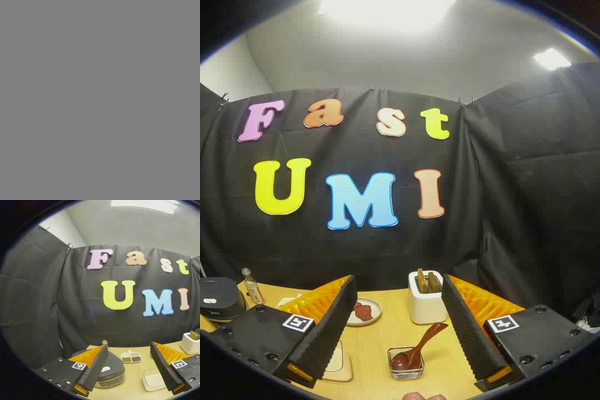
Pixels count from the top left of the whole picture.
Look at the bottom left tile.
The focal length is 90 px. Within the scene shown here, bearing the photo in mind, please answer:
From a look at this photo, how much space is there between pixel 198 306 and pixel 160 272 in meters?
0.819

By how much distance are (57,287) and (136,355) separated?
1.176m

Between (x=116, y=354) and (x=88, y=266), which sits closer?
(x=116, y=354)

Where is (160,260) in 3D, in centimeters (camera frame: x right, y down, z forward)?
(73.6, -60.4, 84.0)

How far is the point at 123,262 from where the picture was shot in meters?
0.949

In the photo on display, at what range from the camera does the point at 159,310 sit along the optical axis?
807 millimetres

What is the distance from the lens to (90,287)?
1.002 m

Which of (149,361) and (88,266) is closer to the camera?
(149,361)

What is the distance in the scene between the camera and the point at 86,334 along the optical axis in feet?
3.171

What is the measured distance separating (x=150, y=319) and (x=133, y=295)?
0.352 meters

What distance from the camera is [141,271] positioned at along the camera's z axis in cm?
89.2

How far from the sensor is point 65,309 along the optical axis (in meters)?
0.989

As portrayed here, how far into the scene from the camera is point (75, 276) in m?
1.048

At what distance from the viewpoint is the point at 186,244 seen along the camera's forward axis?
96.4 cm

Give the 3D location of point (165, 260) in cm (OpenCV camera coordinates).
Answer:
(80.2, -61.9, 82.5)

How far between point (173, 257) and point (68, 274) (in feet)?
4.754

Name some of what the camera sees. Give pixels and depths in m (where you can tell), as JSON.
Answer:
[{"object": "flat cream-coloured block", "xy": [152, 380]}, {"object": "rice cooker", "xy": [112, 372]}, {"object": "small sectioned dish", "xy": [131, 357], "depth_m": 0.574}]

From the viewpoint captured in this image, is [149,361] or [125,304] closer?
[149,361]
